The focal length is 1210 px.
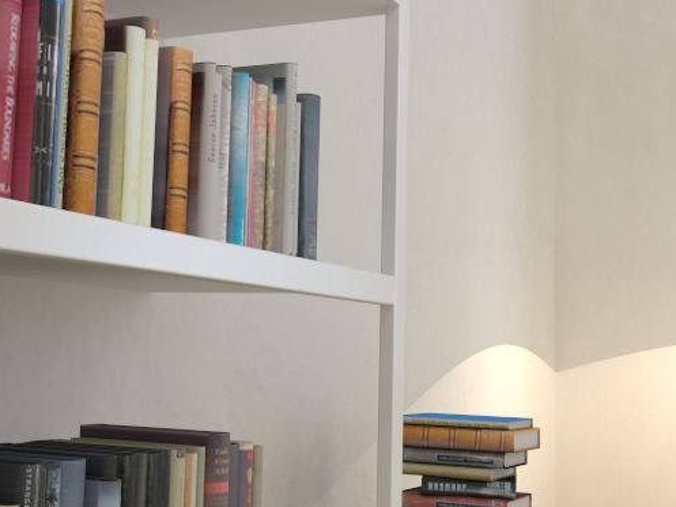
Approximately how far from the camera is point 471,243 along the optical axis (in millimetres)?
3683

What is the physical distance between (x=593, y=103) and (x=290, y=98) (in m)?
3.16

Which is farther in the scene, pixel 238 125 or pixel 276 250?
pixel 276 250

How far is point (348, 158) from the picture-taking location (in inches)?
112

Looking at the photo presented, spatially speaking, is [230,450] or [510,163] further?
[510,163]

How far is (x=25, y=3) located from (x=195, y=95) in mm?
320

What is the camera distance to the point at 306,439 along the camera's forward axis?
2.60m

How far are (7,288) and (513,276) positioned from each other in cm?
262

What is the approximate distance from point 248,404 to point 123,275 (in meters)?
0.81

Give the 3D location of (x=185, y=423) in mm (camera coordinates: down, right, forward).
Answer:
(301, -271, 2144)

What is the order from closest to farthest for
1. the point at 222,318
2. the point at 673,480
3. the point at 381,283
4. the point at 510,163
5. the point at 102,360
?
the point at 381,283
the point at 102,360
the point at 222,318
the point at 510,163
the point at 673,480

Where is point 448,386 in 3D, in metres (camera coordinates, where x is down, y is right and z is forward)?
(0.38, 0.31, 3.46)

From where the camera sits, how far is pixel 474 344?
3.69 metres

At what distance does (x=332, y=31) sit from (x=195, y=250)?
61.5 inches

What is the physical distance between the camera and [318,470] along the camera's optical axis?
266 centimetres

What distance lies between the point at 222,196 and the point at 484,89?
250 centimetres

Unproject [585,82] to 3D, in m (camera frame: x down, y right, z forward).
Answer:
(-0.66, 0.94, 4.65)

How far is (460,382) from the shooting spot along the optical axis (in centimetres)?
356

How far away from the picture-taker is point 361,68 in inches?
115

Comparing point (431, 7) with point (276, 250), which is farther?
point (431, 7)

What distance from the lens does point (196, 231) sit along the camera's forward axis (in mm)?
1397

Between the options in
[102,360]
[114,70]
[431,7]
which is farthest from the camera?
[431,7]

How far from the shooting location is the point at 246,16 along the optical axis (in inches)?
76.4
